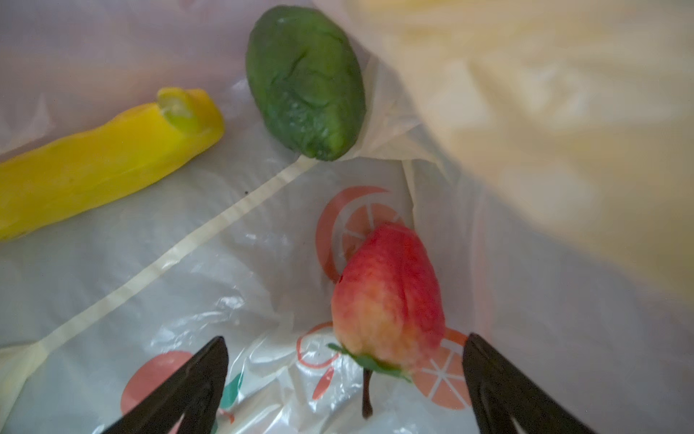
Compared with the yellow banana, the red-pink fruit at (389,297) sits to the right in the photo.
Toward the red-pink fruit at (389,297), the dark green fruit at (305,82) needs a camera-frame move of 3.9 centimetres to the right, 9.3 centimetres down and 0.3 centimetres forward.
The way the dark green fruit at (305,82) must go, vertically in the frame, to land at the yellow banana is down.
